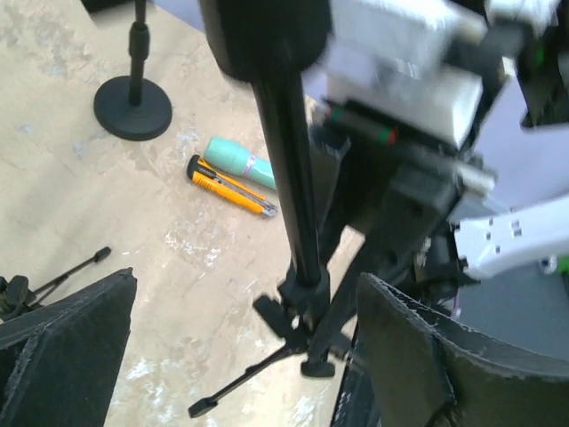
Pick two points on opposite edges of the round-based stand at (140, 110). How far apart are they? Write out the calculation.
True size ≈ 10.9 cm
Opposite edges: (93, 101), (172, 116)
Size in the image = sqrt((172 - 93)^2 + (116 - 101)^2) = 80 px
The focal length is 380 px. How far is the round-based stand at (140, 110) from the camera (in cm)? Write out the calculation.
Depth = focal length * true size / size in the image = 380 * 10.9 / 80 = 51.8 cm
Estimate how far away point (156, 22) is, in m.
0.656
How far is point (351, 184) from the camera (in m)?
0.171
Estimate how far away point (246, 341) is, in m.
0.483
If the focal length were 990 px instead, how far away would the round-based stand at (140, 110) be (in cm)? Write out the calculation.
Depth = focal length * true size / size in the image = 990 * 10.9 / 80 = 134.9 cm
